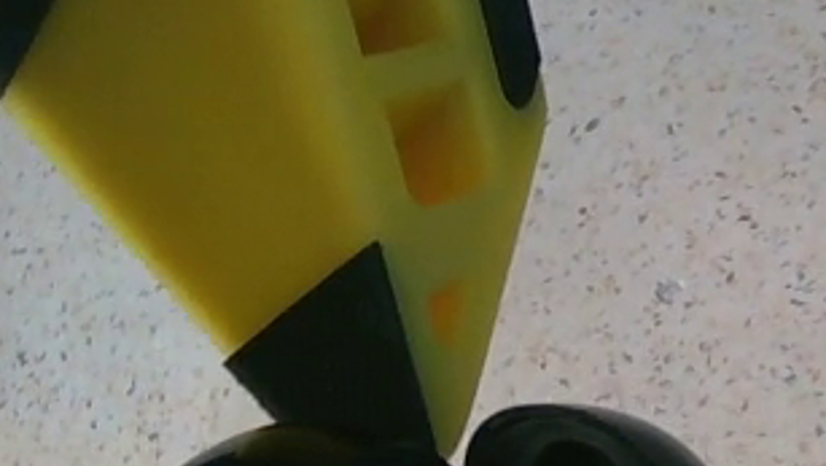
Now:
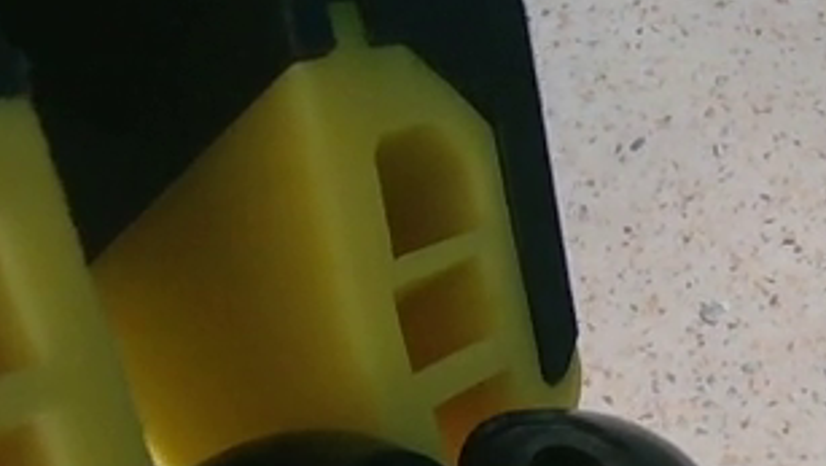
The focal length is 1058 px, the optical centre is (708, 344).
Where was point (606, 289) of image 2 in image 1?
[562, 271]
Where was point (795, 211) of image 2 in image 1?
[750, 187]
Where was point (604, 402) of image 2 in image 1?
[563, 385]
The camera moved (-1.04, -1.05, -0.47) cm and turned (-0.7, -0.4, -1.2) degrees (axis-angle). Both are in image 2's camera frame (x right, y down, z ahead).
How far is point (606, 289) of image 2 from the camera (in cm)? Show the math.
In image 1: (562, 271)
Lens distortion: small
Corrected for the turn = (562, 271) rotated by (0.7, 0.4, 1.2) degrees = (571, 255)
Parallax in x = 571 - 606 = -35 px
Pixels from centre = 571 - 708 = -137 px
Depth = (focal length · move right - pixels from centre · move ahead) / parallax = (1058 · (-1.04) - (-137) · (-0.47)) / (-35) = (-1100.32 - 64.39) / (-35) = -1164.71 / (-35) = 33.3 cm
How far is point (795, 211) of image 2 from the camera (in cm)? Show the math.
In image 1: (750, 187)
Lens distortion: small
Corrected for the turn = (750, 187) rotated by (0.7, 0.4, 1.2) degrees = (761, 175)
Parallax in y = 175 - 211 = -36 px
Pixels from centre = 175 - 344 = -169 px
Depth = (focal length · move down - pixels from centre · move ahead) / parallax = (1058 · (-1.05) - (-169) · (-0.47)) / (-36) = (-1110.9 - 79.43) / (-36) = -1190.33 / (-36) = 33.1 cm
